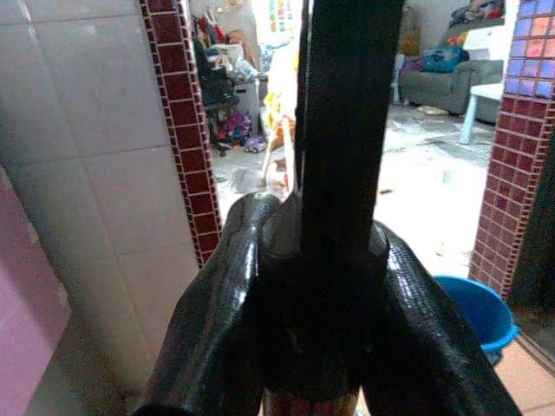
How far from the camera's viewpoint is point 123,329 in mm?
903

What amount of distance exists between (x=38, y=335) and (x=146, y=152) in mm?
385

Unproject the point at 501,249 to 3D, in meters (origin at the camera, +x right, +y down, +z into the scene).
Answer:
(0.712, 0.140, 1.129)

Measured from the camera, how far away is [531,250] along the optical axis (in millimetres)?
1081

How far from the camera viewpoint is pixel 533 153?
0.972 metres

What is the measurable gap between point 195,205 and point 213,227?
6.7cm

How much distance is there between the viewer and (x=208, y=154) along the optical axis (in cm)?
76.5

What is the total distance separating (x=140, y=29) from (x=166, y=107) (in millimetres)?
142

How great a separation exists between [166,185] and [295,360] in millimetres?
756

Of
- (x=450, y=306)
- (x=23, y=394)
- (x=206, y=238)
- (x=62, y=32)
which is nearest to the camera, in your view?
(x=450, y=306)

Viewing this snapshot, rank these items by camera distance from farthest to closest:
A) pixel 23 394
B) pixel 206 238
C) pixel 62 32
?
pixel 206 238
pixel 62 32
pixel 23 394

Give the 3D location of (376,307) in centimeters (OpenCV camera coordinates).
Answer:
(1.7, 1.8, 6.2)

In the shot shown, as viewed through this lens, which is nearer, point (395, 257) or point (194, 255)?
point (395, 257)

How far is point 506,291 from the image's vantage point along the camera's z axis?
114.3cm

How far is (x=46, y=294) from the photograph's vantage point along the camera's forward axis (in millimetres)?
651

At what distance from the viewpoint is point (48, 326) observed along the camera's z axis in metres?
0.628

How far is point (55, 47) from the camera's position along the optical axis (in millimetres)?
636

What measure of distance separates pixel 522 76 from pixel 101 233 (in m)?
1.168

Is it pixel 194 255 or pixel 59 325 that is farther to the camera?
pixel 194 255

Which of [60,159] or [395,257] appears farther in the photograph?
[60,159]

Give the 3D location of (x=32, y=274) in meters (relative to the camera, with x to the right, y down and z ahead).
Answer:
(-0.439, 0.123, 0.626)

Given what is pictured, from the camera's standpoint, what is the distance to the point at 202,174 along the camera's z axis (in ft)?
2.534

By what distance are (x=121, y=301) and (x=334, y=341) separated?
0.928m
